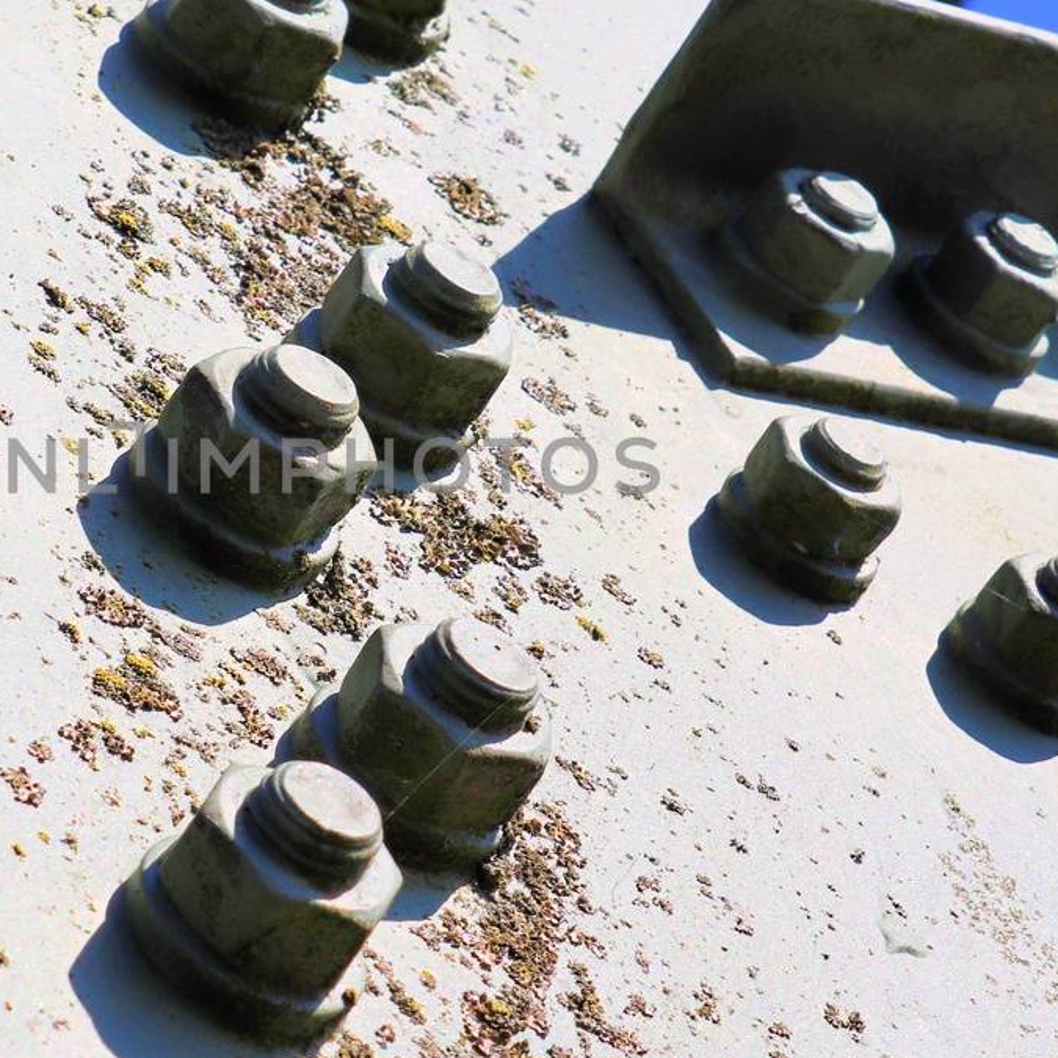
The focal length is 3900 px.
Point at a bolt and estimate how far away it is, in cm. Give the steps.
Location: (267, 897)
Endpoints: (213, 1013), (329, 768)
Size in the image = √((329 − 213)² + (1013 − 768)²) = 271 px
Physical size ≈ 4.2 cm
Distance = focal length × physical size / size in the image = 3900 × 4.2 / 271 = 60.4 cm
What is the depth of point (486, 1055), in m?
0.616
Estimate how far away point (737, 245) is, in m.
0.679
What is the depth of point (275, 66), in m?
0.660
